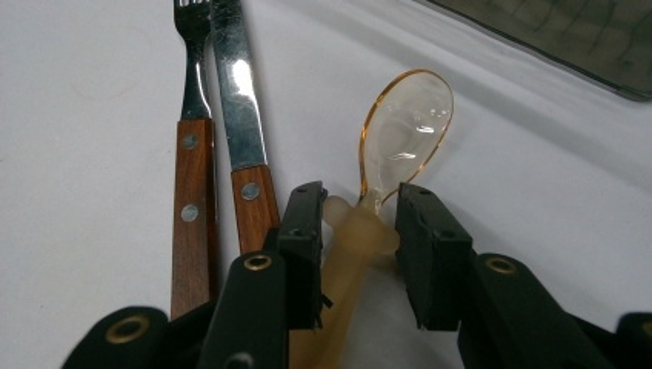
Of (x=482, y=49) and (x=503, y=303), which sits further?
(x=482, y=49)

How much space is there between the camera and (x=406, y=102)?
101 mm

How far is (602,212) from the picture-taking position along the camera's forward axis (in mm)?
104

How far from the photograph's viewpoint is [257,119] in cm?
12.3

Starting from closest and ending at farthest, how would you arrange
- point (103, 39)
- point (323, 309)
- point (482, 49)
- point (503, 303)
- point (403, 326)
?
1. point (503, 303)
2. point (323, 309)
3. point (403, 326)
4. point (482, 49)
5. point (103, 39)

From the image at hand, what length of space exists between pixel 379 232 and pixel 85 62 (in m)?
0.151

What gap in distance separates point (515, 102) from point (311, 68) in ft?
0.255

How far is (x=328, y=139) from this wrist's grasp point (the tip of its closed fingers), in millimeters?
27

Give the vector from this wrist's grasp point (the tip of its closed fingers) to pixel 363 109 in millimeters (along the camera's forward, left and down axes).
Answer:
(12, -5, -34)

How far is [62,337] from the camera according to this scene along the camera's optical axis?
110 mm

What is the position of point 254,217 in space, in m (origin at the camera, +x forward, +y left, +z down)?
(0.108, 0.023, 0.011)

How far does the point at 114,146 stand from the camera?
0.132 m

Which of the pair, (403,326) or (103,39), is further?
(103,39)

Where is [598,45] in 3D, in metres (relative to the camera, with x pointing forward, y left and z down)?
(0.117, -0.097, -0.049)

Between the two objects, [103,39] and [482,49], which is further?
[103,39]

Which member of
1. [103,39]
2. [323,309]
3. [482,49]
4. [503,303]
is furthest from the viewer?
[103,39]

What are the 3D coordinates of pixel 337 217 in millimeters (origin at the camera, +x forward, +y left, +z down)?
(91, -3, 9)

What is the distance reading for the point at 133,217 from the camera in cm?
12.1

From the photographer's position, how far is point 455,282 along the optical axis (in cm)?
6.8

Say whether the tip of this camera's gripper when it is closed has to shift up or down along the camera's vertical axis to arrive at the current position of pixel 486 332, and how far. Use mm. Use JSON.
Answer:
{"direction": "down", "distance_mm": 19}

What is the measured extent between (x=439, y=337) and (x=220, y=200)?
0.084m

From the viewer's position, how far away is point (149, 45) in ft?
0.482

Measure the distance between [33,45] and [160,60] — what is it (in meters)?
0.067

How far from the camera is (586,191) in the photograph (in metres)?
0.107

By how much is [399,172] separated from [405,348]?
53mm

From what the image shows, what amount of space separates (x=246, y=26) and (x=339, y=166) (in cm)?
7.8

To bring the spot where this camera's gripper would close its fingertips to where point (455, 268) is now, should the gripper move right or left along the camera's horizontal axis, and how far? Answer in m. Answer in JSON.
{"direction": "right", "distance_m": 0.017}
